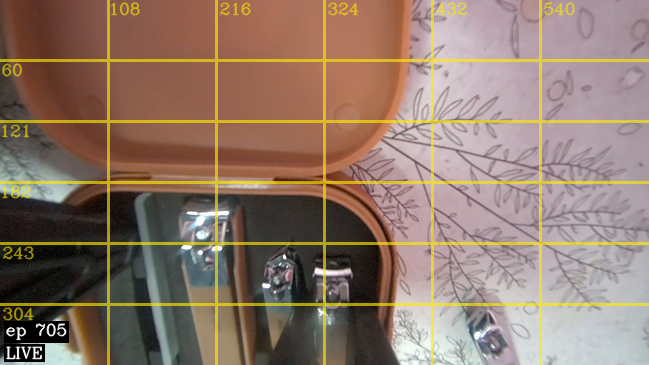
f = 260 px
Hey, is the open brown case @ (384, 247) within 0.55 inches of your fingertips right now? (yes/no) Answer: no
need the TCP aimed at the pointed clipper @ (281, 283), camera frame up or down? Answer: up
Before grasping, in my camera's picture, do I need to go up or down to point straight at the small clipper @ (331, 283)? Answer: up
